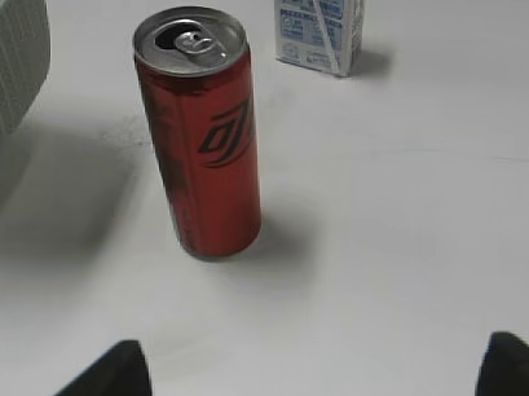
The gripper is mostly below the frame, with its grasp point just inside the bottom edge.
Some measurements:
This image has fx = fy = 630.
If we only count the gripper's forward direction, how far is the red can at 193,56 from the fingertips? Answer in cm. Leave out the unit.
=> 20.0
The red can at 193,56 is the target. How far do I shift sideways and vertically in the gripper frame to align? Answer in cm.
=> 5.2 to the left / 3.7 up
